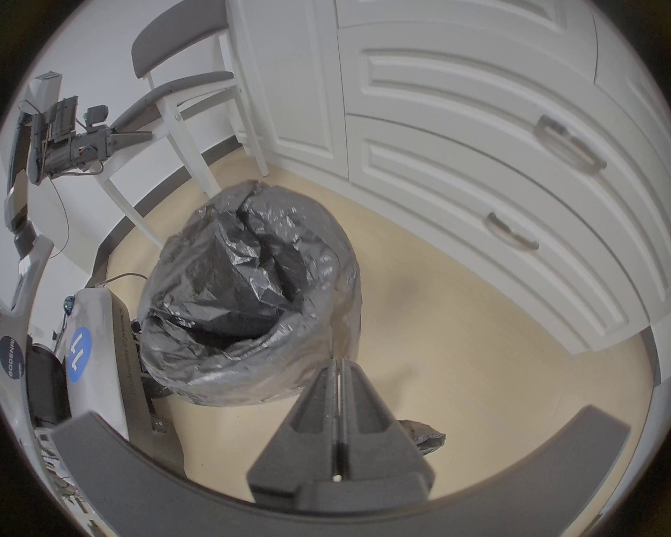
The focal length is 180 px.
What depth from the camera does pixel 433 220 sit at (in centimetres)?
37.0

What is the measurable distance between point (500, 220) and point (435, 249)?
186mm

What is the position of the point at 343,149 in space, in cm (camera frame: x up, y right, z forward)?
(30.2, 2.0, 40.6)

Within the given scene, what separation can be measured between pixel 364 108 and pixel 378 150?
0.306ft

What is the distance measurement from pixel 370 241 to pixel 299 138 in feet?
1.285

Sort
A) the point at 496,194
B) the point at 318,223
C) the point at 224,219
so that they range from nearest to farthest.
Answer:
the point at 318,223, the point at 224,219, the point at 496,194

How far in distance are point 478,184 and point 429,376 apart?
353 millimetres

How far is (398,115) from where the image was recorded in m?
0.255

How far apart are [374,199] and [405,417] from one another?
0.501 metres

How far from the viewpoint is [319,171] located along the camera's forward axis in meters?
0.549

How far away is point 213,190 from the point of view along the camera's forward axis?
35.3 cm

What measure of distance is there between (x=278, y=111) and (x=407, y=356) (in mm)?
743

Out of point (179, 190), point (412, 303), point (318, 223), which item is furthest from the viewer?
point (179, 190)

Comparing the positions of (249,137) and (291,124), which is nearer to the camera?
(291,124)

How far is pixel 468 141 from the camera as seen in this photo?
206 mm

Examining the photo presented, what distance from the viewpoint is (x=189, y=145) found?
25.2 cm

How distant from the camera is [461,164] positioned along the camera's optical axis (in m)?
0.242

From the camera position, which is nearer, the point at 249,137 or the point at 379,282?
the point at 379,282

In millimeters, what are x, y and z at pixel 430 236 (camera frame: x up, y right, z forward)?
(82, 235, 417)

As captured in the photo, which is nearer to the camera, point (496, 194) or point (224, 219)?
point (224, 219)

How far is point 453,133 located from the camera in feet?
0.704

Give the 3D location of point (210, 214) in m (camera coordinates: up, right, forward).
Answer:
(0.070, -0.160, 0.198)

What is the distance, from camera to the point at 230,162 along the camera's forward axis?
33.75 inches
